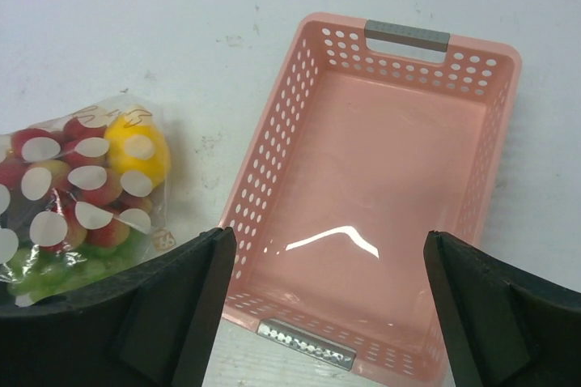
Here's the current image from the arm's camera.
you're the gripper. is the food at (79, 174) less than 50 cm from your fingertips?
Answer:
Yes.
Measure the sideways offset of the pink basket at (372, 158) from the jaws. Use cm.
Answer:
4.4 cm right.
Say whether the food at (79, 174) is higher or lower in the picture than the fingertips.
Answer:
Higher.
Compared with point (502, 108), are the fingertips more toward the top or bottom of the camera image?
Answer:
Bottom.
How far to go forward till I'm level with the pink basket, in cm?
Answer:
Approximately 19.4 cm.
